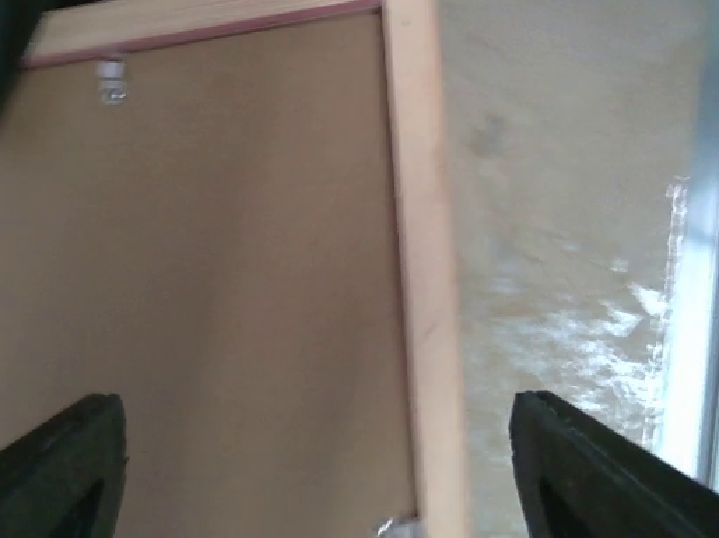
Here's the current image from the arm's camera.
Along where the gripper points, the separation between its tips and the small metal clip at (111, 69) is 4.9 in.
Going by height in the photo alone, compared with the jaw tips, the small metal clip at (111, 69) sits higher.
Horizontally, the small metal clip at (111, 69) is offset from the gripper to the left.
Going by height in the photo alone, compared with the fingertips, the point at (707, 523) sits lower.
